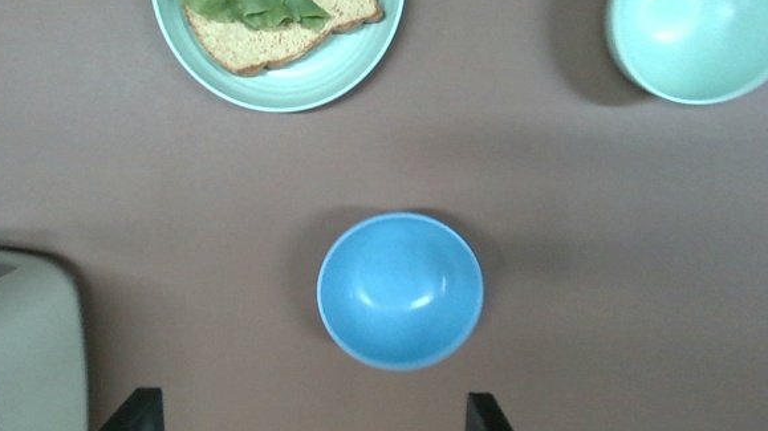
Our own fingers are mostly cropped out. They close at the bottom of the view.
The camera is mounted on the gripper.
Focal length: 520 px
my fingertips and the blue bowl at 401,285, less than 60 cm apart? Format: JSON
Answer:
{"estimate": true}
